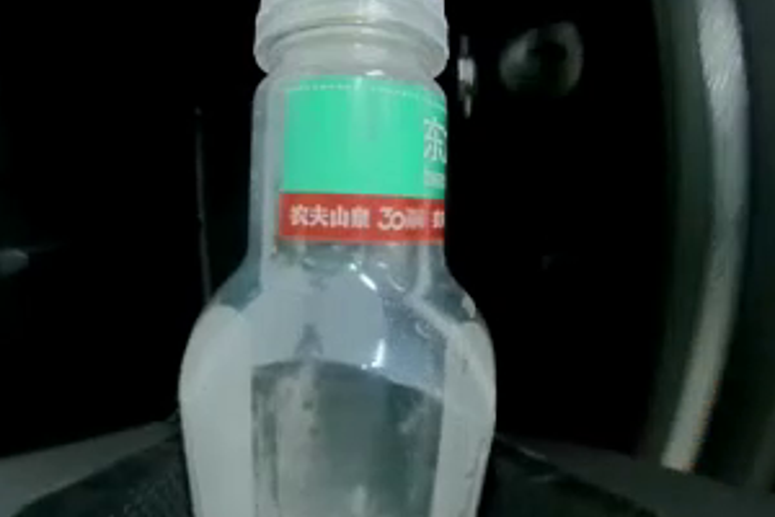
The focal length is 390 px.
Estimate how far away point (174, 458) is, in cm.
6.8
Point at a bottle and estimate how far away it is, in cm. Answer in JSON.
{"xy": [337, 373], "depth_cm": 5.9}
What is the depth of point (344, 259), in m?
0.067
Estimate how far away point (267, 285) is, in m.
0.068
